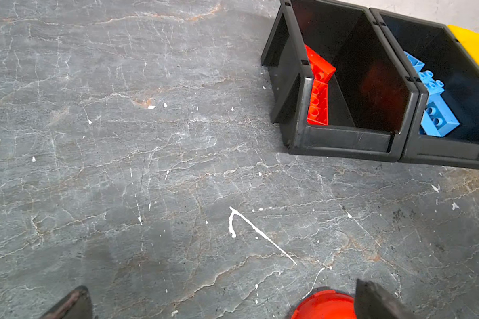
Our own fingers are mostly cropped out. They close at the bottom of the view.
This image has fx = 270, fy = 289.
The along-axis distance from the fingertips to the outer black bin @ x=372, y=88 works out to 241 mm.
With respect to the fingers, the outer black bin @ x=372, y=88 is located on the right.
